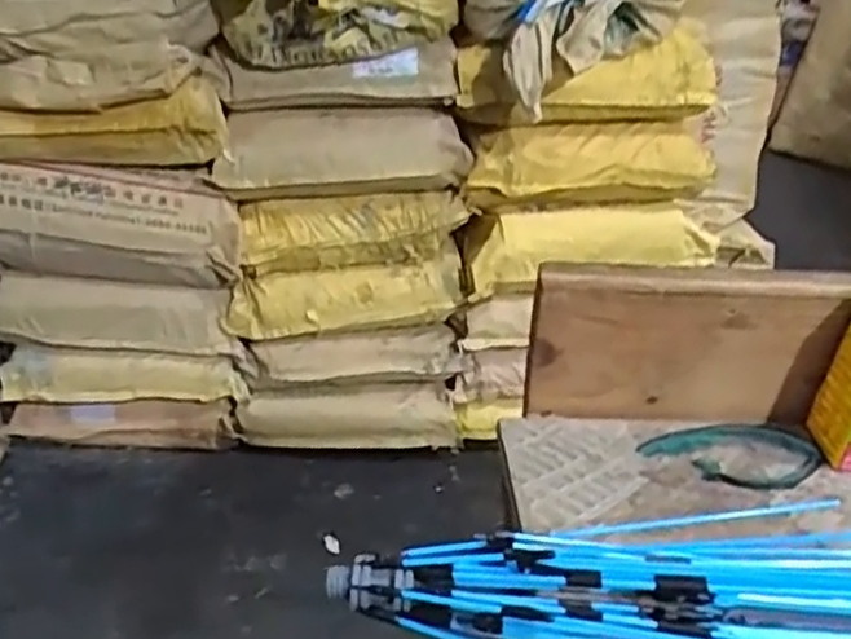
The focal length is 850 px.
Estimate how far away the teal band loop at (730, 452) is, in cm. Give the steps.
Opposite edges: (636, 451), (822, 459)
Actual size ≈ 10.9 cm
Size in pixels = √((822 - 636)² + (459 - 451)²) = 186 px
Distance = focal length × actual size / size in pixels = 850 × 10.9 / 186 = 49.8 cm
